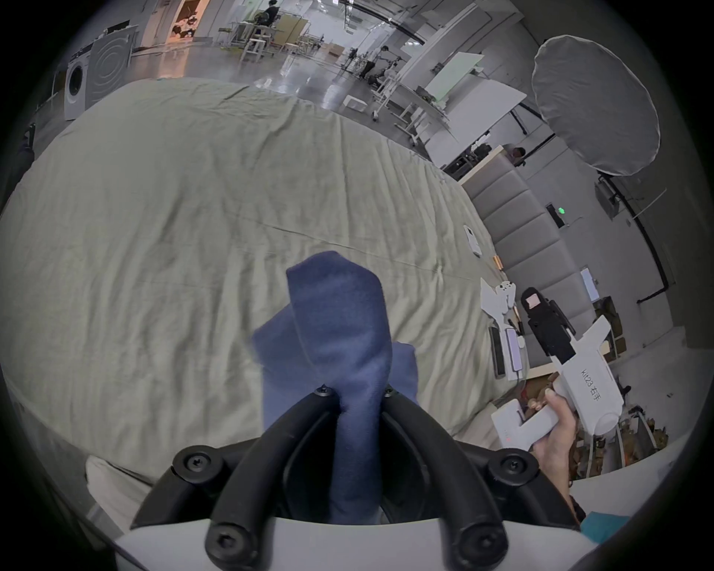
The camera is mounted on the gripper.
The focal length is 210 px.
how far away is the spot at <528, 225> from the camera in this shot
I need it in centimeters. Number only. 76.6
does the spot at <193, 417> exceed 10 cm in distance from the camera Yes
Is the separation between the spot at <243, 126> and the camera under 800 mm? Yes
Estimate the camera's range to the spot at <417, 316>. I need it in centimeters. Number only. 42.1
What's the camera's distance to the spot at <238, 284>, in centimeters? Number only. 25.9
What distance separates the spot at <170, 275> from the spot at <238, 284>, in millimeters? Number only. 101
